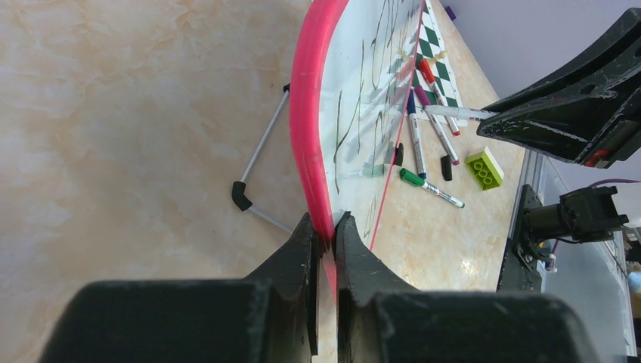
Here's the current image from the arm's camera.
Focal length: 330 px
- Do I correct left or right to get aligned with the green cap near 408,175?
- Looks like right.
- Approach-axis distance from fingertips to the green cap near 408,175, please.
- About 20.4 centimeters along the axis.
